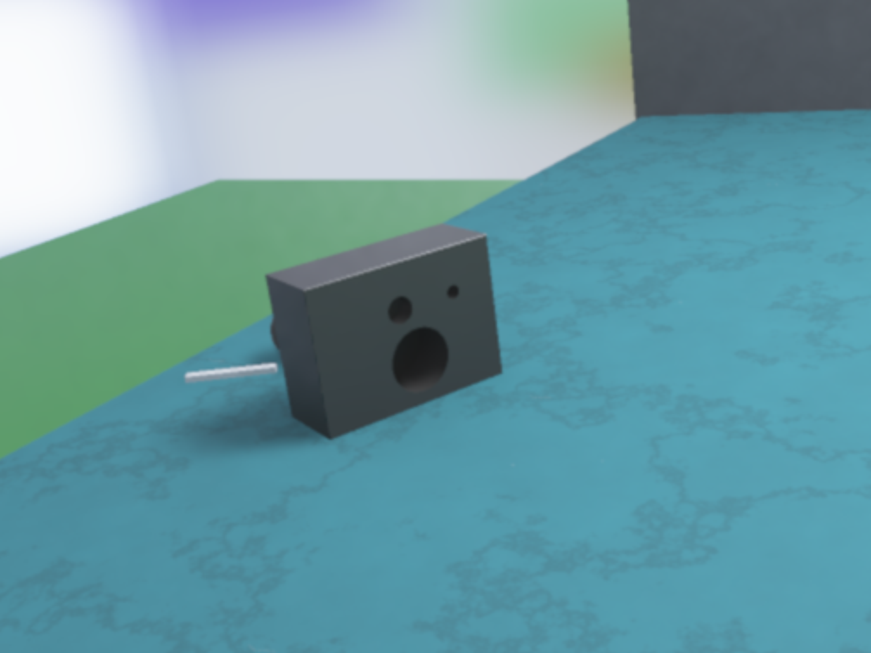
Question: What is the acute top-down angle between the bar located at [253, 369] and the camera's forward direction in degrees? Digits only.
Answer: 86

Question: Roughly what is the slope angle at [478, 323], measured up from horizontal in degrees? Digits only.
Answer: 90

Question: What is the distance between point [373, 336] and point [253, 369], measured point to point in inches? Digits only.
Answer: 7.2

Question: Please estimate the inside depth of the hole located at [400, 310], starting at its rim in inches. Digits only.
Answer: 0.6

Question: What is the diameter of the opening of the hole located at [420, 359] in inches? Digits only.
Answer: 2.0

